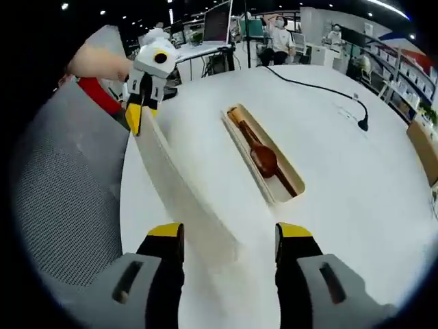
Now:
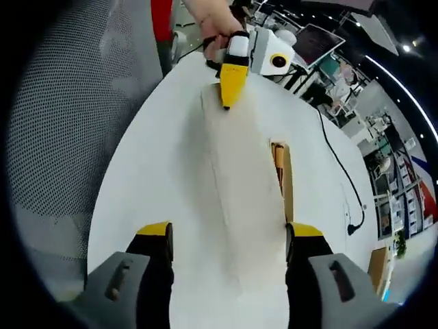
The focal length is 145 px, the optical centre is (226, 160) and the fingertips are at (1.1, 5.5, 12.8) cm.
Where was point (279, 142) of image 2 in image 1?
[232, 106]
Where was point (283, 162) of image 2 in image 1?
[243, 115]
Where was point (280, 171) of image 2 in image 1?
[242, 123]
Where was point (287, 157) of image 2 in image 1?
[244, 111]
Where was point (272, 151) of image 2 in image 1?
[229, 116]
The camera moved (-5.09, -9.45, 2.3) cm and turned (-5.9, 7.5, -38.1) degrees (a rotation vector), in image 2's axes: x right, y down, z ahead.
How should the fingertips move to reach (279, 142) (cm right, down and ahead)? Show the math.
Same point in image 1: (232, 106)
Lens distortion: small
With the camera's turn undone = (232, 106) rotated by (5.9, -7.5, 38.1) degrees = (252, 100)
Parallax in y = 100 - 142 = -42 px
Pixels from centre = 100 - 160 = -60 px
Depth = (focal length · move down - pixels from centre · move ahead) / parallax = (145 · (-9.45) - (-60) · 2.3) / (-42) = (-1370.25 - (-138)) / (-42) = -1232.25 / (-42) = 29.3 cm
Right of the camera ≈ 11.3 cm
Down from the camera ≈ -3.7 cm
Offset = (right, down, depth) - fingertips = (11.3, -3.7, 29.3) - (1.1, 5.5, 12.8) = (10.2, -9.2, 16.5) cm
Between the fingers? no
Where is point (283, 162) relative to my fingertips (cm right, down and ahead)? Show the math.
Same point in image 1: (243, 115)
Lens distortion: small
With the camera's turn undone = (243, 115) rotated by (5.9, -7.5, 38.1) degrees = (255, 115)
Parallax in y = 115 - 162 = -47 px
Pixels from centre = 115 - 160 = -45 px
Depth = (focal length · move down - pixels from centre · move ahead) / parallax = (145 · (-9.45) - (-45) · 2.3) / (-47) = (-1370.25 - (-103.5)) / (-47) = -1266.75 / (-47) = 27.0 cm
Right of the camera ≈ 11.2 cm
Down from the camera ≈ 0.3 cm
Offset = (right, down, depth) - fingertips = (11.2, 0.3, 27.0) - (1.1, 5.5, 12.8) = (10.1, -5.2, 14.2) cm
Between the fingers? no
